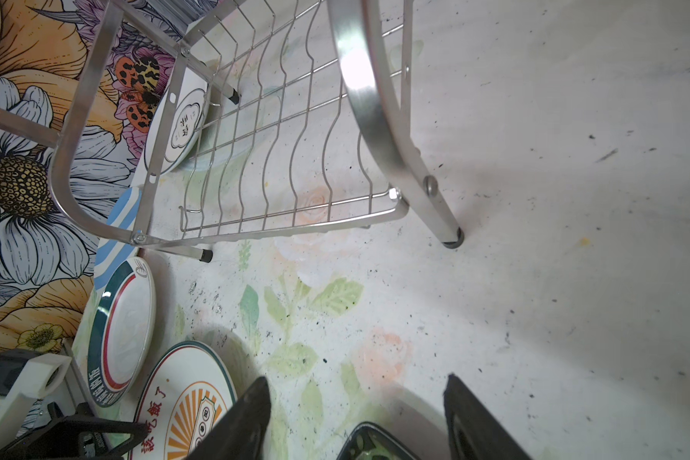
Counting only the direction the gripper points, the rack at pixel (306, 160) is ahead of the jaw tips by 22.8cm.
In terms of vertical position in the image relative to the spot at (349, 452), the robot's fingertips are further up.
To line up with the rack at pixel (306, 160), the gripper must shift left.
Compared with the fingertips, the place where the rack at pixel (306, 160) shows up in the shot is higher.
